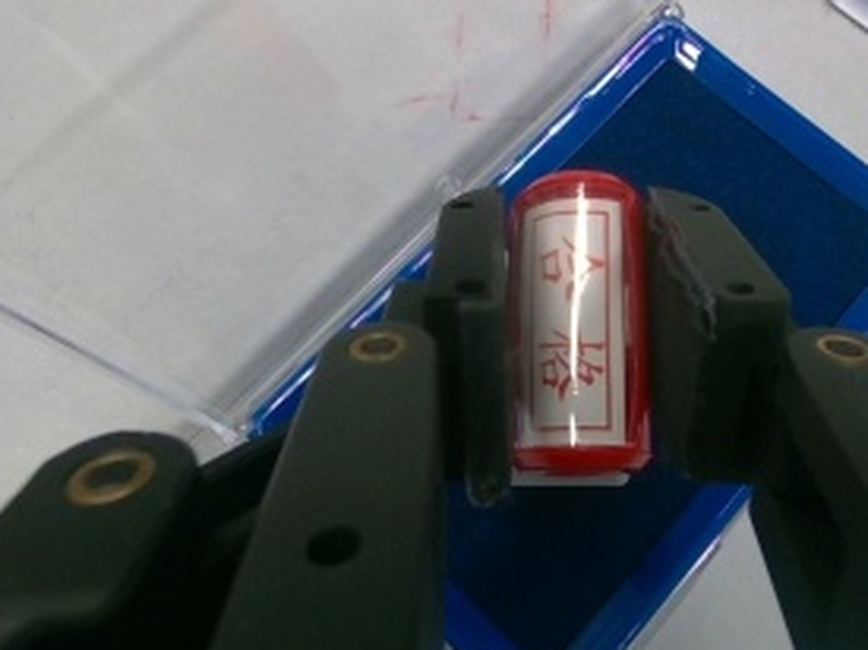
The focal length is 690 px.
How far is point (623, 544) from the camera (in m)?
0.13
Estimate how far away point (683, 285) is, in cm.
9.4
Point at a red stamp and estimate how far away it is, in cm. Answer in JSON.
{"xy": [579, 320], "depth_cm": 10.4}
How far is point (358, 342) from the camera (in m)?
0.08
